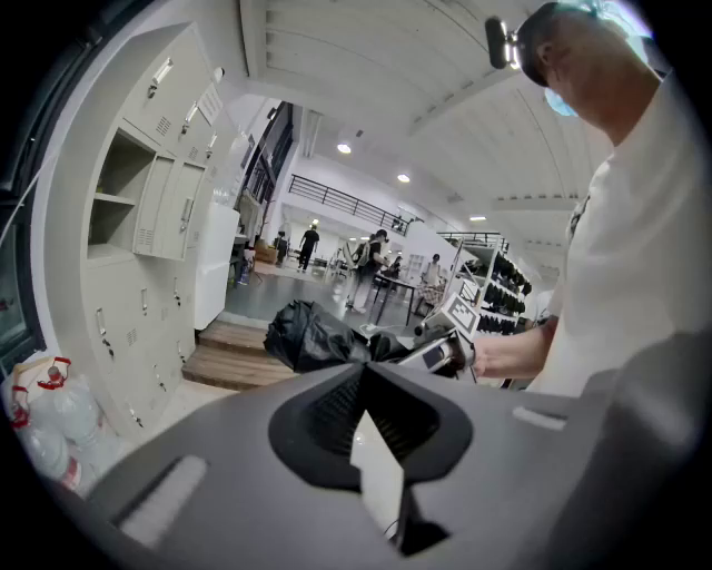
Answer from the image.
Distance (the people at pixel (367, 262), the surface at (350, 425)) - 261 cm.
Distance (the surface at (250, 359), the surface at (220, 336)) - 35 cm.
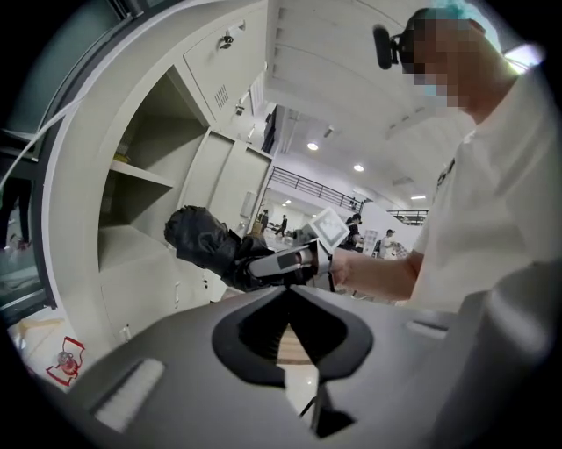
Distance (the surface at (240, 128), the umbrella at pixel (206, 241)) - 62 cm.
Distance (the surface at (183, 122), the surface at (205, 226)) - 47 cm.
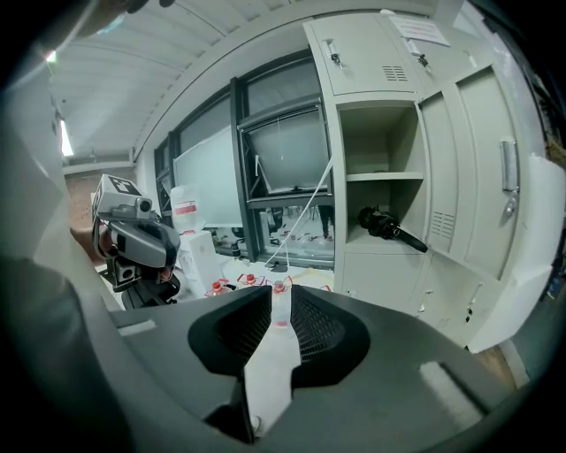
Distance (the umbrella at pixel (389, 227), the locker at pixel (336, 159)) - 26 cm.
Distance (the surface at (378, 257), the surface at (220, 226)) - 176 cm.
